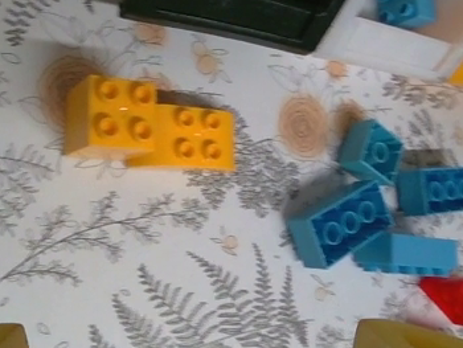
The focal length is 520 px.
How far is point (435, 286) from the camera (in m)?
0.351
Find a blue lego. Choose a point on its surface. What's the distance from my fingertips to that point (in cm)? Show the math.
Where the fingertips would meet: pixel (191, 344), depth ~ 9.4 cm
Blue lego: pixel (349, 217), depth ~ 31.3 cm
Forward = object depth - fingertip depth = 31.3 - 9.4 = 21.9 cm
Right of the fingertips ~ 10.0 cm
Down from the fingertips ~ 0.3 cm
Total distance = sqrt(forward**2 + right**2 + down**2) = sqrt(21.9**2 + 10.0**2 + 0.3**2) = 24.1 cm
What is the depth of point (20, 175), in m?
0.241
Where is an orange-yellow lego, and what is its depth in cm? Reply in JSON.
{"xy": [107, 109], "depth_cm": 22.4}
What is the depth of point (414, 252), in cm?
31.7
